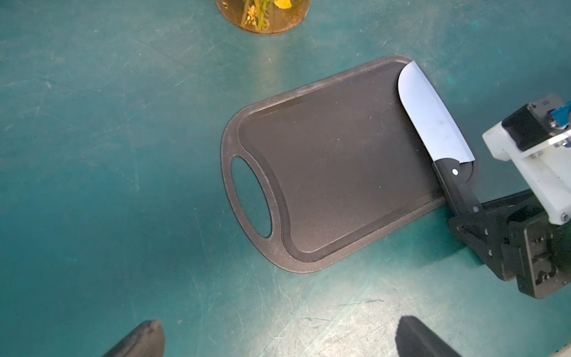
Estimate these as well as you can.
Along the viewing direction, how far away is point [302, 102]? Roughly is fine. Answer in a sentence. I'd say 12 in.
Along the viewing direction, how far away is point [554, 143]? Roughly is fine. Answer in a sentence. I'd say 7 in.
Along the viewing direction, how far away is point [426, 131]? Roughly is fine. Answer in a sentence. I'd say 12 in.
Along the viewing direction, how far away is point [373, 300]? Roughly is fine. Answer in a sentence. I'd say 10 in.
